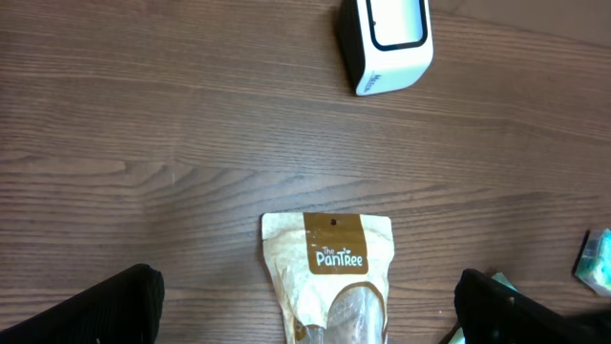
Please determine whether the surface at column 187, row 268 is closer to the camera than the surface at column 484, row 268.

Yes.

Estimate depth: the surface at column 435, row 223. Give it in mm.

385 millimeters.

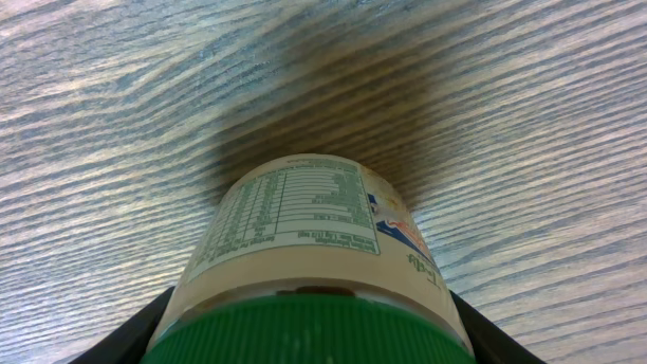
Please determine whether the surface at column 386, row 159 is closer to the camera than the surface at column 93, row 281.

Yes.

Estimate depth: the surface at column 103, row 144. Give it in mm.

109 millimeters.

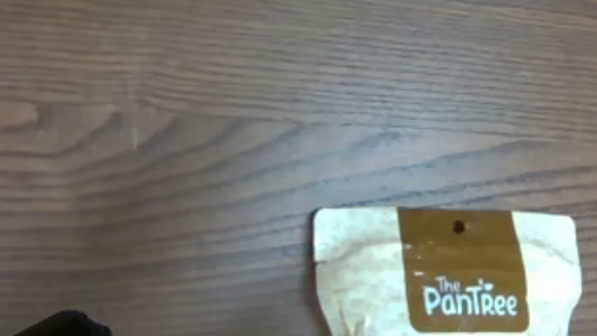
Estimate depth: the surface at column 478, row 95. Give it in mm.

356 millimeters.

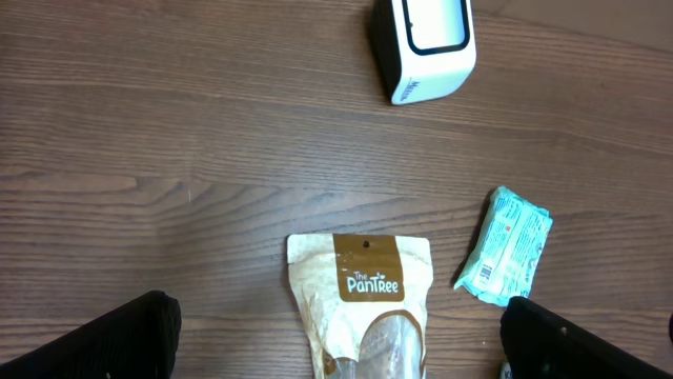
Estimate depth: the surface at column 195, row 238. Give it in mm.

316 millimeters.

